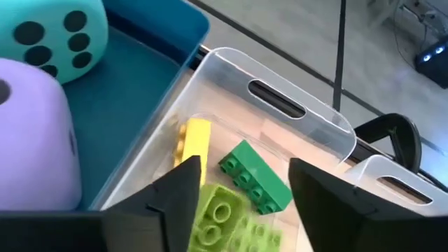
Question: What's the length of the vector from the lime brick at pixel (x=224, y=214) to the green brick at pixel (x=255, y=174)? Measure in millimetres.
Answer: 45 millimetres

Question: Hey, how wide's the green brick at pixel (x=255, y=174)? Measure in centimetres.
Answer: 3.1 centimetres

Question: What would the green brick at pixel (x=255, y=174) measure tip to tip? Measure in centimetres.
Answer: 6.4 centimetres

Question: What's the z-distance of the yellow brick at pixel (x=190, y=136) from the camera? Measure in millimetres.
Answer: 180 millimetres

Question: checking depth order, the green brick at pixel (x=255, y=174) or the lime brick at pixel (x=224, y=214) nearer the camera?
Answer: the lime brick

